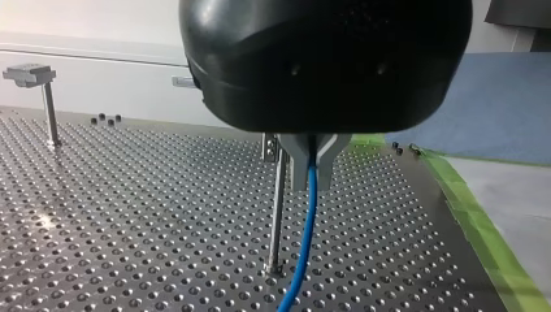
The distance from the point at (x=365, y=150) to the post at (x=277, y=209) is 0.38 m.
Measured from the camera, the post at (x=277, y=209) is 0.33 m away.
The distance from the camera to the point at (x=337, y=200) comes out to 0.49 m.
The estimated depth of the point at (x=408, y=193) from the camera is 0.52 m.
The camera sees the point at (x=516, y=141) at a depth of 0.80 m.
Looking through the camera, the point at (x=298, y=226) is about 0.42 m away.
